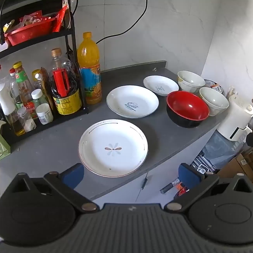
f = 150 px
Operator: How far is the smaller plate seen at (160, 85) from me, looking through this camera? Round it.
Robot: Roughly 68 cm.
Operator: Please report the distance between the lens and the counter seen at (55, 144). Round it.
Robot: Roughly 43 cm.
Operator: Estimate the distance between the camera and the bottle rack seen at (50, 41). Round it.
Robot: Roughly 44 cm.
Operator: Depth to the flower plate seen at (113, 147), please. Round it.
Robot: Roughly 42 cm.
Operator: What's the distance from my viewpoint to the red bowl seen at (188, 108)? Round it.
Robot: Roughly 53 cm.
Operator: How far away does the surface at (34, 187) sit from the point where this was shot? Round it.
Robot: Roughly 7 cm.
